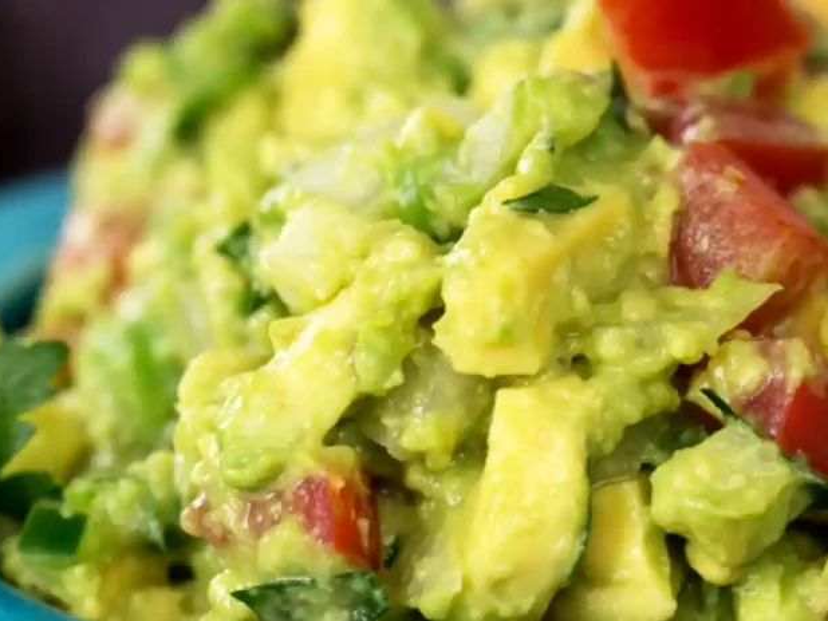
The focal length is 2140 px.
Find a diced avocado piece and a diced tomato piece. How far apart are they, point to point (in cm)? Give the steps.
Diced avocado piece: at (521, 519), depth ≈ 17.5 cm
Diced tomato piece: at (744, 233), depth ≈ 18.5 cm
Gap in the image plane ≈ 3.1 cm
Depth gap = 18.5 - 17.5 = 1.0 cm
Straight-line distance = √(gap in the image plane² + depth gap²) = √(3.1² + 1.0²) = 3.3 cm
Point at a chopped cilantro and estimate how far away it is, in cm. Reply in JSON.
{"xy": [318, 614], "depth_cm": 17.9}
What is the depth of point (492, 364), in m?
0.178
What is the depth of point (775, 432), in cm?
17.8
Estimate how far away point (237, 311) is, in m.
0.204
